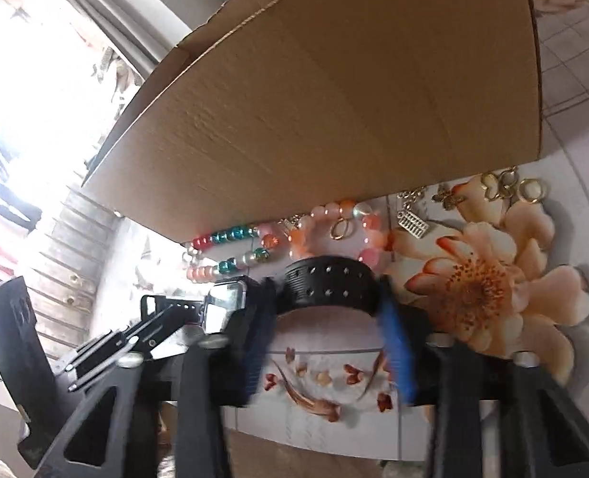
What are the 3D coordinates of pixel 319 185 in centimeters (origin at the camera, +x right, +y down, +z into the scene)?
(1.4, -3.1, 16.7)

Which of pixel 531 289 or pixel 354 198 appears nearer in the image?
pixel 531 289

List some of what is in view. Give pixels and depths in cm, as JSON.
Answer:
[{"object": "perforated black strap", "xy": [330, 290], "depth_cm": 10.7}]

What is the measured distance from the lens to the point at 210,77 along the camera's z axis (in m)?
0.104

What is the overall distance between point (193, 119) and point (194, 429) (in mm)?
126

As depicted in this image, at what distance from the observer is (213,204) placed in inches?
7.91

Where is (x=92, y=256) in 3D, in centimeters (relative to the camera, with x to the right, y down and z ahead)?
(-171.3, 18.6, 204.3)

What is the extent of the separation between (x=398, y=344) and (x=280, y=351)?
88 mm

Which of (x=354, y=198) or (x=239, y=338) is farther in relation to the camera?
(x=354, y=198)

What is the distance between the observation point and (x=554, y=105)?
0.097 meters

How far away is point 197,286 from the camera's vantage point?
9.19 inches

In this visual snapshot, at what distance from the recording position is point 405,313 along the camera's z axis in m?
0.091

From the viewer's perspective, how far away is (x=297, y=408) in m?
0.131

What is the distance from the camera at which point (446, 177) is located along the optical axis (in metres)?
0.139

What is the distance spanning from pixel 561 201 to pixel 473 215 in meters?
0.044

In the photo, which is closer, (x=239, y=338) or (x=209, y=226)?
(x=239, y=338)

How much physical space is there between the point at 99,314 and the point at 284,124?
2317 millimetres

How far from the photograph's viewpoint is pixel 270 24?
0.081 m
